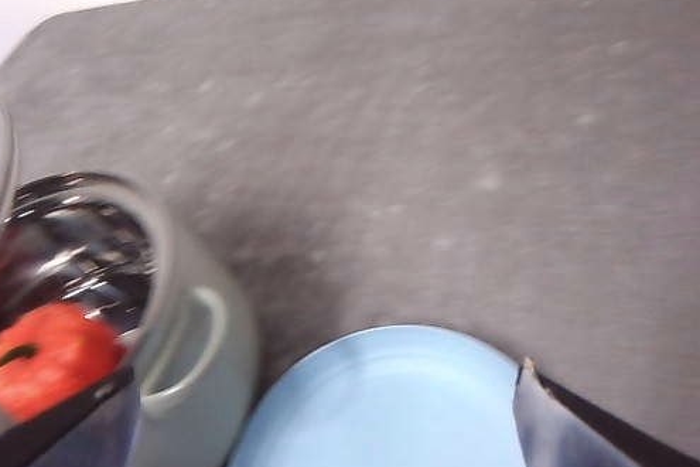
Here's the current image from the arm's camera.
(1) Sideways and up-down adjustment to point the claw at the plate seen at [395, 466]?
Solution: right by 0.040 meters; down by 0.177 meters
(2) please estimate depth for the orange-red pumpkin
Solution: roughly 0.387 meters
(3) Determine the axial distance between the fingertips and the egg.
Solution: No egg in view, so I can't say.
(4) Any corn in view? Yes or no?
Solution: no
